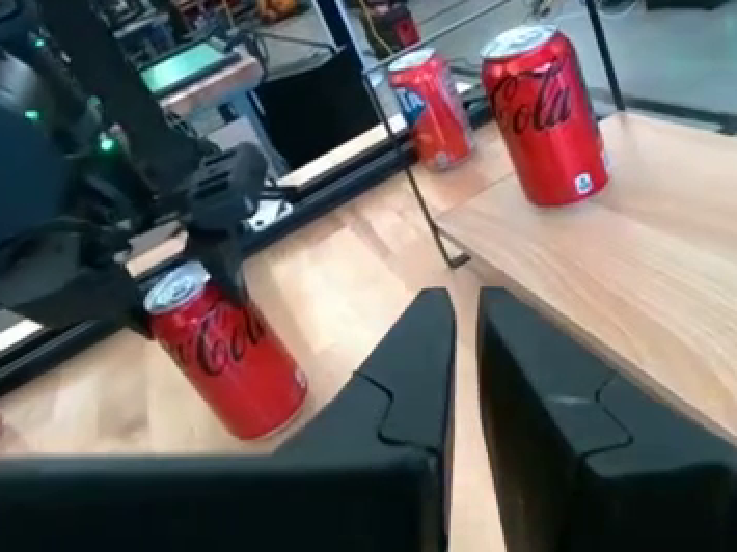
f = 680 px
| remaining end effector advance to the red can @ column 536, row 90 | 35 centimeters |
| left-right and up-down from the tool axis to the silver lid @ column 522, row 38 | right 7 centimeters, then up 0 centimeters |
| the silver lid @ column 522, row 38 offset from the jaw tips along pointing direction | 38 centimeters |
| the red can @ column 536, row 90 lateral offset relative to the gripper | right 8 centimeters |
